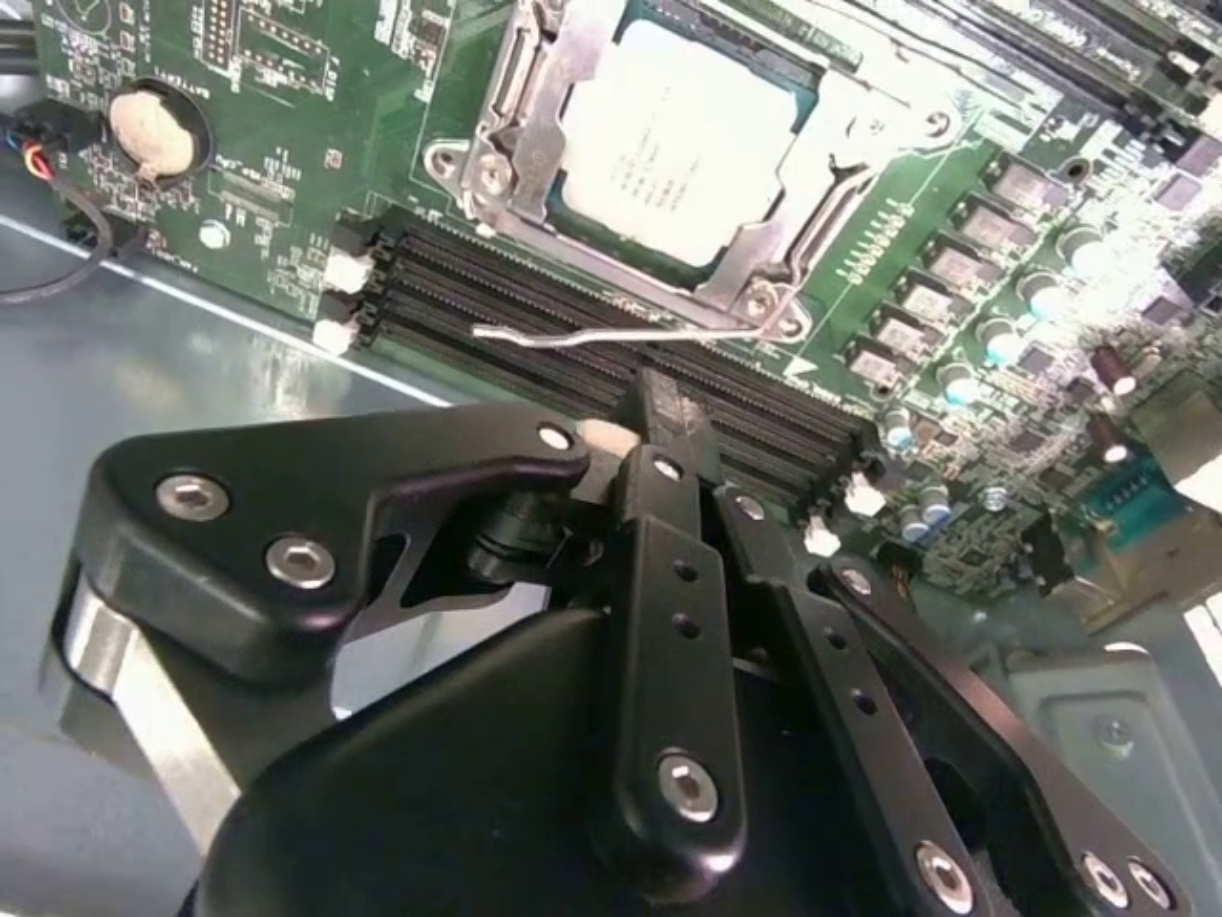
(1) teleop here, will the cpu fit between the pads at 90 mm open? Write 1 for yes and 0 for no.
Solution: 1
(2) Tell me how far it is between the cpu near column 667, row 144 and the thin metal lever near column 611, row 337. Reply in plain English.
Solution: distance from the cpu to the thin metal lever is roughly 55 mm
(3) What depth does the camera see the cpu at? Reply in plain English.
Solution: From the viewpoint of this photo, the cpu is 162 mm away.
